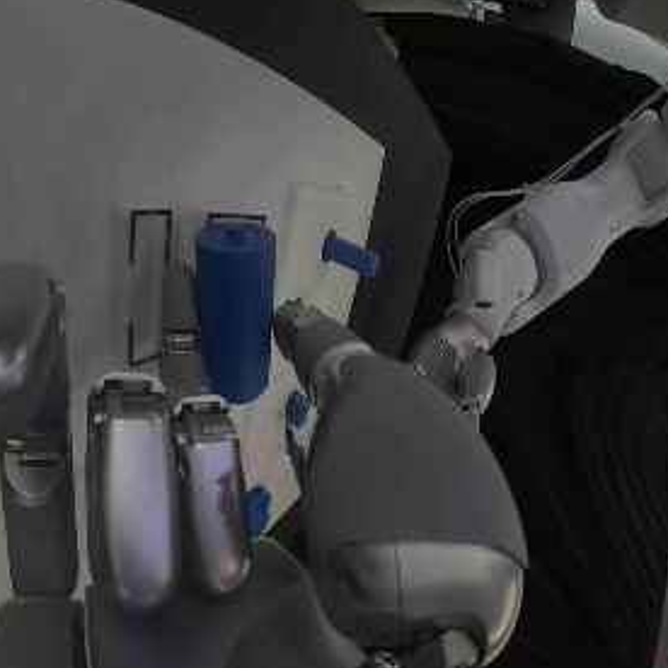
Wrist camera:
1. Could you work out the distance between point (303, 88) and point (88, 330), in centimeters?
17.4 centimeters
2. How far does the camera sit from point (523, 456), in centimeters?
95.8 centimeters
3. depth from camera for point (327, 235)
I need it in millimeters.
253 millimeters
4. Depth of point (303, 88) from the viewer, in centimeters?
19.1 centimeters
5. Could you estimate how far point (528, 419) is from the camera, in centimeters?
97.8 centimeters
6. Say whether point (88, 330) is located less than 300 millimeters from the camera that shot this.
Yes
